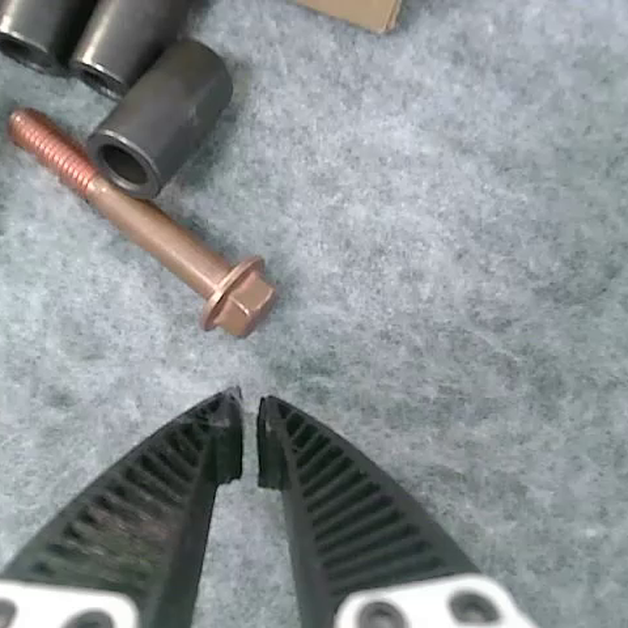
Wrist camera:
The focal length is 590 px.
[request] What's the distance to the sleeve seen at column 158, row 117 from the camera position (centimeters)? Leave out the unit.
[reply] 12.4
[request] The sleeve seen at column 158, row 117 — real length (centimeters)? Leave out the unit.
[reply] 3.6
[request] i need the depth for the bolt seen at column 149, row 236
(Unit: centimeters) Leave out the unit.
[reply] 13.2
